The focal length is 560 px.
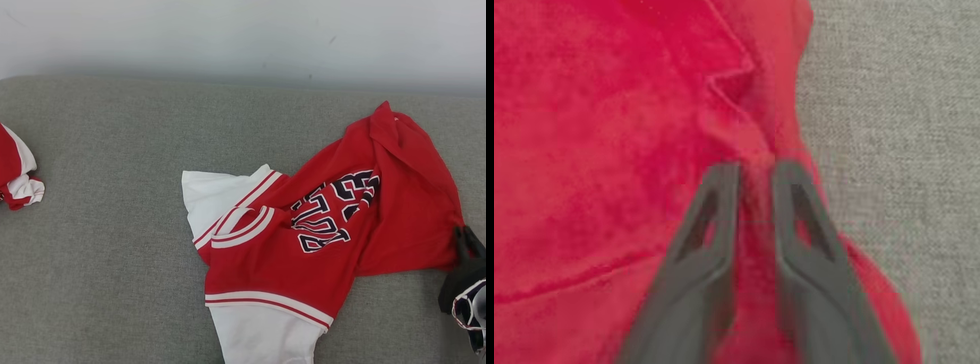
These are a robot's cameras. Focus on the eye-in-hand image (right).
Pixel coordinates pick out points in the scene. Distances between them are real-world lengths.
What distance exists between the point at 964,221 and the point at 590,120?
0.09 metres

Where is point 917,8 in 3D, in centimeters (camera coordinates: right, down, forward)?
(5.5, -5.2, 15.9)

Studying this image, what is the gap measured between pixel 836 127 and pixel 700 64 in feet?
0.13

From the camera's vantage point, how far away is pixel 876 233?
117 mm

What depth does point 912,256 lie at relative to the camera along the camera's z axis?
0.374 feet

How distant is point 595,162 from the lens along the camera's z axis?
129 mm

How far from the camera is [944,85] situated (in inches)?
5.55

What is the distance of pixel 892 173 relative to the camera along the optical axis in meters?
0.13

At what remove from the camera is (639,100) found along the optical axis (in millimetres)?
138

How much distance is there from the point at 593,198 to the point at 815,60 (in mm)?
68

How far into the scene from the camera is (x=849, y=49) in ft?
0.49

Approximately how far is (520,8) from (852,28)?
92mm

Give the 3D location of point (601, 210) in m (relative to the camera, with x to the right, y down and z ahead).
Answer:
(-0.029, 0.006, 0.122)

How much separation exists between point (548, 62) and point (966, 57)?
4.45 inches

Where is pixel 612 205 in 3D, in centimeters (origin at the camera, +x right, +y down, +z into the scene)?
(-2.7, 0.5, 12.2)

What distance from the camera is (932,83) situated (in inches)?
5.57

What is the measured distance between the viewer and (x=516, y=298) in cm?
11.3
